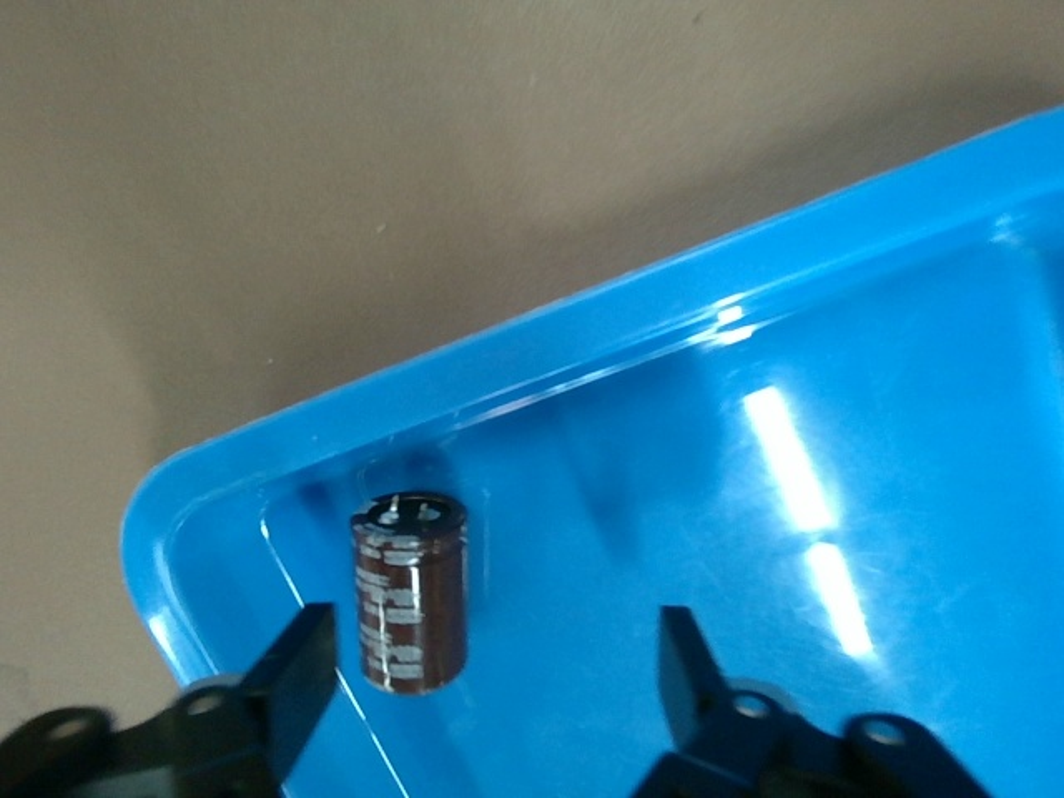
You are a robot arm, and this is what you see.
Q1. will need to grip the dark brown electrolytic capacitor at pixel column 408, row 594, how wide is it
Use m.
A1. Approximately 0.026 m

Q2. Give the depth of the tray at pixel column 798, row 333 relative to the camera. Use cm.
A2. Approximately 15.4 cm

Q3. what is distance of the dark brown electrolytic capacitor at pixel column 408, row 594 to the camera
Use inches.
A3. Approximately 5.8 in

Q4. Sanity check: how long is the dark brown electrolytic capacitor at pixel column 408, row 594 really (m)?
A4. Approximately 0.048 m

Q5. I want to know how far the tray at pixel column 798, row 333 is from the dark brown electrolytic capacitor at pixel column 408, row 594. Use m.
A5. Approximately 0.110 m

